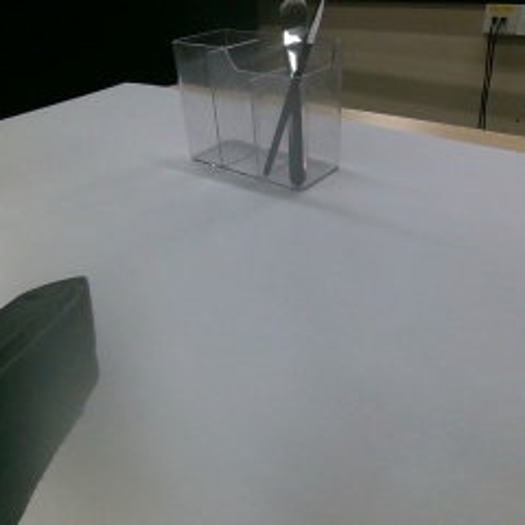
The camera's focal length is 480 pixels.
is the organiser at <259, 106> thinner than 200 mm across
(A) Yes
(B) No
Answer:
A
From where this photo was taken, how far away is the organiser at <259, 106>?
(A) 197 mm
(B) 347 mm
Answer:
B
